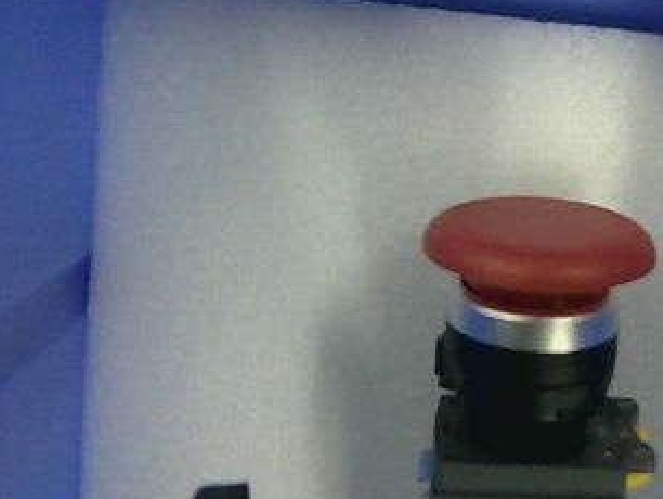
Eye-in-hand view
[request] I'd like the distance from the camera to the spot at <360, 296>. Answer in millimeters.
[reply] 196
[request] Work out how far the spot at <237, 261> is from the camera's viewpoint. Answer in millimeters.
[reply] 197
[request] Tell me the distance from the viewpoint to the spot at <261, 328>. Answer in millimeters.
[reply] 200
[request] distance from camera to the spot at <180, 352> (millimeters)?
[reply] 202
